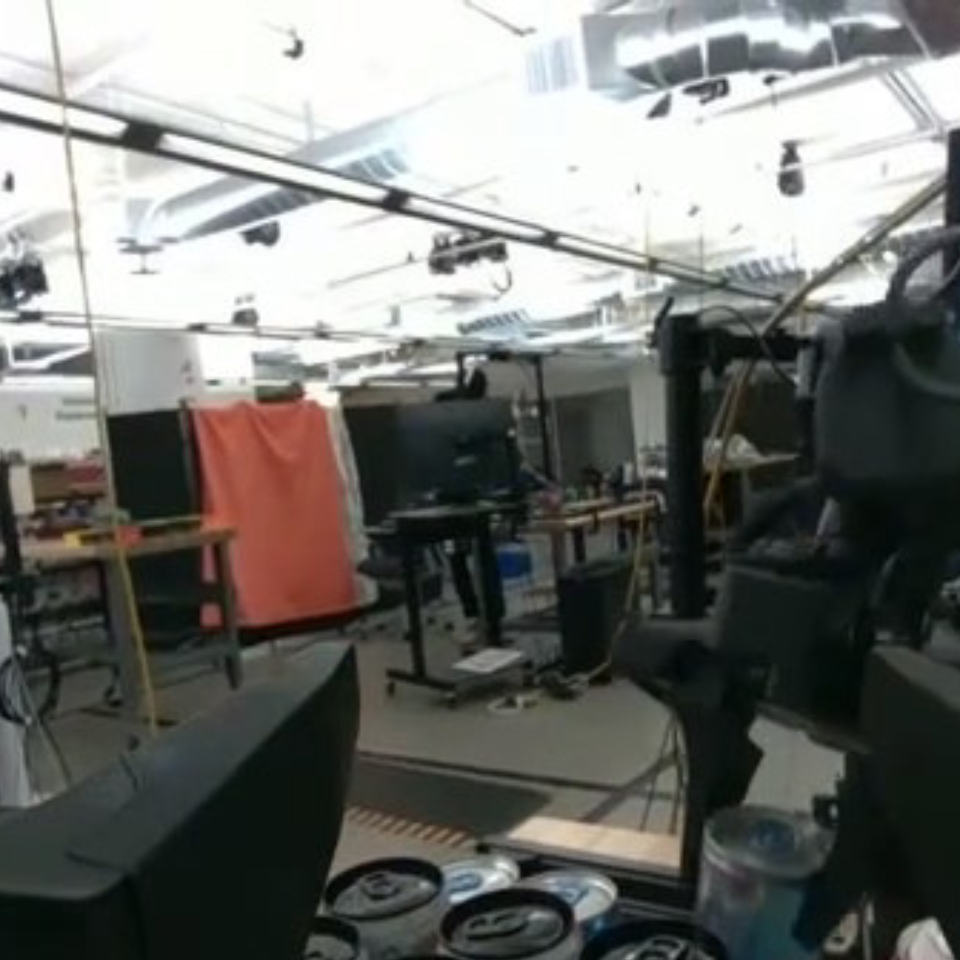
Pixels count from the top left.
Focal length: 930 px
If the camera pans steadily, which direction, left or right, keeps the tall can located at (655, 958) in view the longest?
[A] right
[B] left
[A] right
To widen the gap between the tall can located at (655, 958) and the silver can located at (510, 932) by nudging only the silver can located at (510, 932), which side of the silver can located at (510, 932) do you touch, right or left, in the camera's view?
[A] right
[B] left
[A] right
